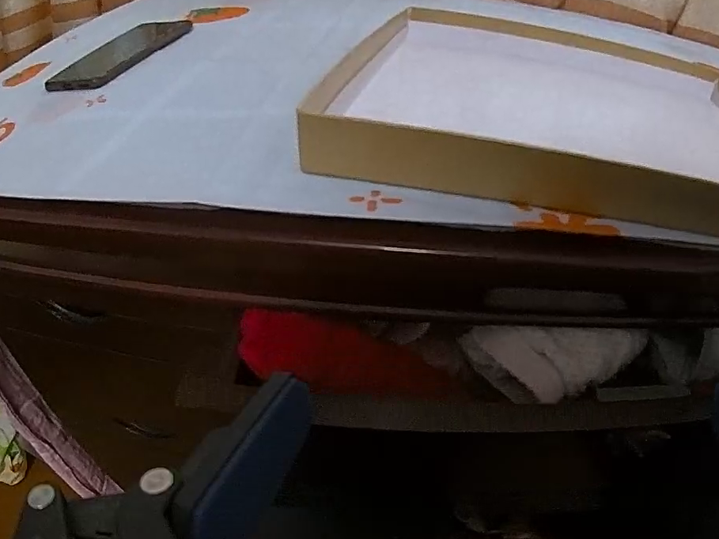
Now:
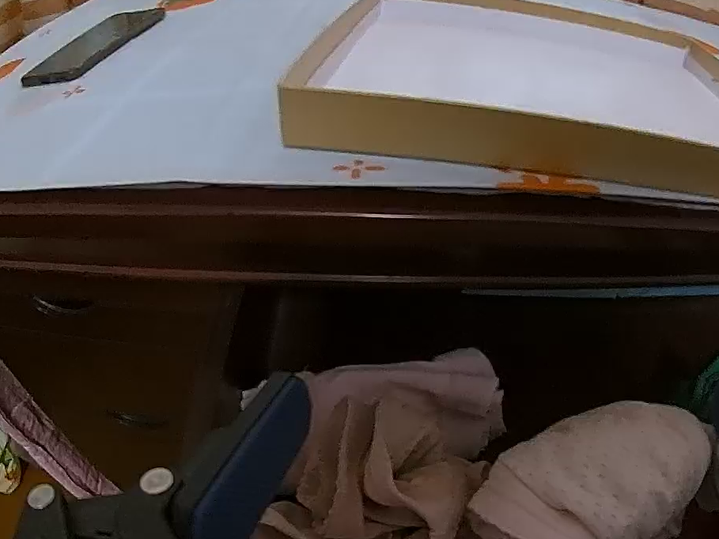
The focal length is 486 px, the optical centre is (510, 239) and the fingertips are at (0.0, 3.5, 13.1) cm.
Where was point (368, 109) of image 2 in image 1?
[387, 139]
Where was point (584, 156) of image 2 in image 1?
[605, 195]
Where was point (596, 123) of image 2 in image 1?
[620, 162]
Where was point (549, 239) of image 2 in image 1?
[565, 280]
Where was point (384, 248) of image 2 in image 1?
[394, 281]
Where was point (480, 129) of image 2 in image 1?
[501, 164]
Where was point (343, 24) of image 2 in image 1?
[367, 48]
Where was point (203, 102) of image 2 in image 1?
[223, 121]
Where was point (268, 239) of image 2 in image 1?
[280, 267]
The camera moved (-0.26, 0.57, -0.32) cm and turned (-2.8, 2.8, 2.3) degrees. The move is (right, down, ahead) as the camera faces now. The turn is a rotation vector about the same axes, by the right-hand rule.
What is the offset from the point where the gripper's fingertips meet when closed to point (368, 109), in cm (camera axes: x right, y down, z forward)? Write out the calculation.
Match in image 1: (387, 139)
Lens distortion: too large to triangulate
Depth by eye ≈ 18.2 cm
Right of the camera ≈ -5.7 cm
Down from the camera ≈ -5.2 cm
From the fingertips = (right, down, depth) - fingertips = (-5.7, -5.2, 18.2) - (0.0, 3.5, 13.1) = (-5.7, -8.7, 5.1) cm
Between the fingers? no
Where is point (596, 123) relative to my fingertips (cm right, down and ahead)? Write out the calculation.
Match in image 1: (620, 162)
Lens distortion: too large to triangulate
Depth by eye ≈ 19.3 cm
Right of the camera ≈ 3.5 cm
Down from the camera ≈ -4.8 cm
From the fingertips = (right, down, depth) - fingertips = (3.5, -4.8, 19.3) - (0.0, 3.5, 13.1) = (3.5, -8.3, 6.2) cm
Between the fingers? no
